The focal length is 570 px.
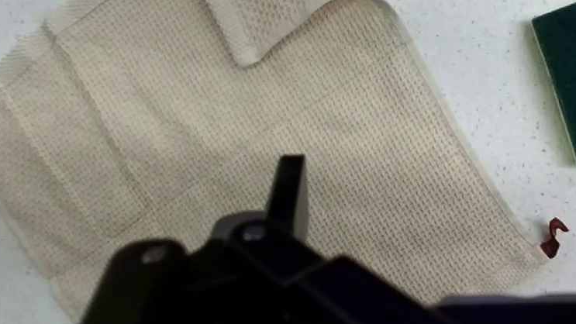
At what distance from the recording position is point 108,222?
45.4 centimetres

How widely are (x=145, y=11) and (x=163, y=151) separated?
4.06 inches

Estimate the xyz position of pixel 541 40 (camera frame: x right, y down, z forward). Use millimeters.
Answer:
(169, -81, 358)

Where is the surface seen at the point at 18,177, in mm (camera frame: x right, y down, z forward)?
(-202, 10, 458)

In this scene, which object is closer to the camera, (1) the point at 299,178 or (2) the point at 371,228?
(1) the point at 299,178

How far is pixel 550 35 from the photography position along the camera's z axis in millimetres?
356

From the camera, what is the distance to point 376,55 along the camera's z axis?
392 millimetres

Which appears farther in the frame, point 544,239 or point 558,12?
point 544,239

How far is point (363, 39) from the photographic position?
39.0cm

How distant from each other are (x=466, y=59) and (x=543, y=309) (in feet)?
1.052

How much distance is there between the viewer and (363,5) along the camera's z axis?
383mm

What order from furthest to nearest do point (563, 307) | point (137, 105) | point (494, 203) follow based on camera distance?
point (137, 105)
point (494, 203)
point (563, 307)

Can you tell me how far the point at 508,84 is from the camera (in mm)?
382

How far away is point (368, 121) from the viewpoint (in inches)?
15.89

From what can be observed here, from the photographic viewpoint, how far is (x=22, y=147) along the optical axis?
452mm

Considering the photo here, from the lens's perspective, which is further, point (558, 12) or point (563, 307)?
point (558, 12)

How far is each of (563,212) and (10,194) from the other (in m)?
0.415

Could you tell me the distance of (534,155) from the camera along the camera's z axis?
0.390 meters

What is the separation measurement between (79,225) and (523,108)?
342mm

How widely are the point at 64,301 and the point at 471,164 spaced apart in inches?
12.91

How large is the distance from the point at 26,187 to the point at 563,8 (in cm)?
41.2

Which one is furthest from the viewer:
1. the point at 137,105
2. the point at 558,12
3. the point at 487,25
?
the point at 137,105

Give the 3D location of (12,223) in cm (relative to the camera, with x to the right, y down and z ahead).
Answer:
(-20.9, 4.6, 46.8)
